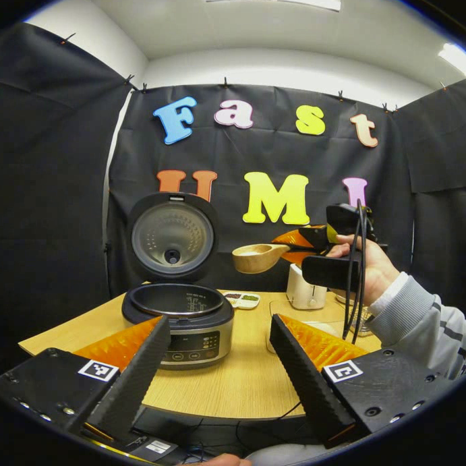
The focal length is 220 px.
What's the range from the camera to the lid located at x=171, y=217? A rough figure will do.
19 inches
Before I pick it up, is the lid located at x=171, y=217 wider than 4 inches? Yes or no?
yes
